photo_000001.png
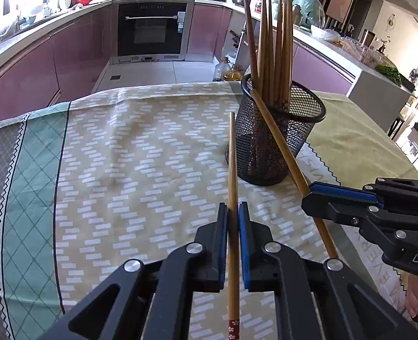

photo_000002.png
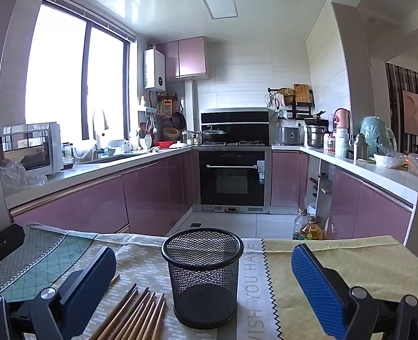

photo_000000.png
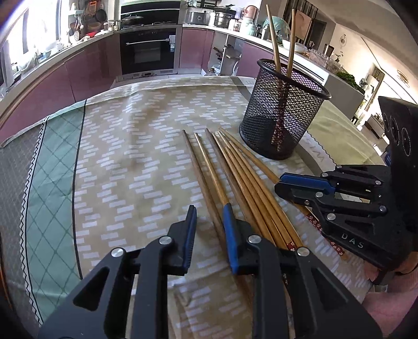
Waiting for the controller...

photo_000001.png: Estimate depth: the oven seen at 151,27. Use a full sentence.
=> The picture puts the oven seen at 151,27 at a depth of 174.6 cm.
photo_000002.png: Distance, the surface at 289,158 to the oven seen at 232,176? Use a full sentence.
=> Measured point to point, the surface at 289,158 and the oven seen at 232,176 are 69.2 cm apart.
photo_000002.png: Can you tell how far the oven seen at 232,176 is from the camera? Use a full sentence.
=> The distance between the camera and the oven seen at 232,176 comes out to 248.6 cm.
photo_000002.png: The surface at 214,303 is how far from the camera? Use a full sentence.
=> From where the picture was taken, the surface at 214,303 is about 20.0 cm away.
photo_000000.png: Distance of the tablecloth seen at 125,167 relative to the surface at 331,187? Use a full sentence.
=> The segment joining the surface at 331,187 and the tablecloth seen at 125,167 has a length of 20.2 cm.
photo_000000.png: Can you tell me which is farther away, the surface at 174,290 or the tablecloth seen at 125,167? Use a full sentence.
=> Of the surface at 174,290 and the tablecloth seen at 125,167, the one with the larger depth is the tablecloth seen at 125,167.
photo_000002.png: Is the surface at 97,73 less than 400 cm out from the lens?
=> yes
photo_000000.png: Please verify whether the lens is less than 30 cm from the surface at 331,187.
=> yes
